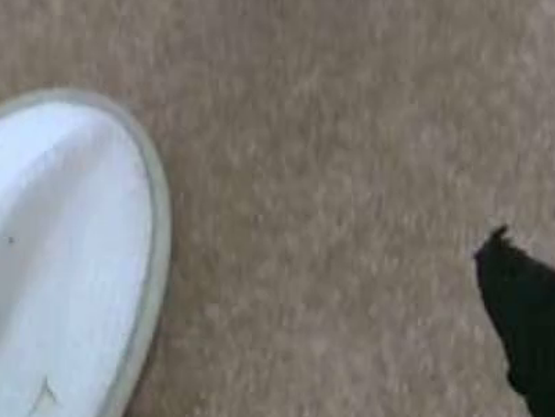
The z-distance from the camera to the spot at pixel (280,82) is 344 mm.
Between the spot at pixel (280,82) and the spot at pixel (139,169), the distance is 97 mm.
The spot at pixel (514,76) lies at roughly 363 mm from the camera.
From the spot at pixel (303,323) to the spot at pixel (514,76) it is 159 mm.
The spot at pixel (139,169) has a depth from the camera of 274 mm.
The depth of the spot at pixel (519,140) is 340 mm.
In this photo, of the spot at pixel (389,110) and the spot at pixel (303,323), the more distant one is the spot at pixel (389,110).
